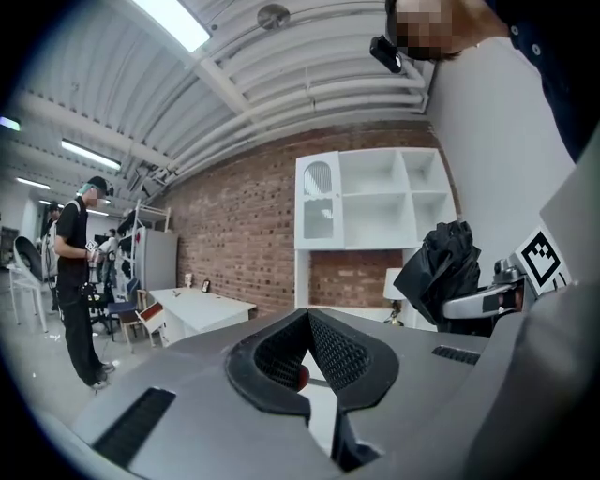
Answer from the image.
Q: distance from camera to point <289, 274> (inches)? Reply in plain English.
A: 47.7 inches.
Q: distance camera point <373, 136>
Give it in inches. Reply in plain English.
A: Close to 43.9 inches.
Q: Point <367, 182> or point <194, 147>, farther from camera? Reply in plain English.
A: Looks like point <194, 147>.
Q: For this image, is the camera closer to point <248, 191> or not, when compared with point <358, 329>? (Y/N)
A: N
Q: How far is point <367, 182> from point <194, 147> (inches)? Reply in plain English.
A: Looks like 78.9 inches.
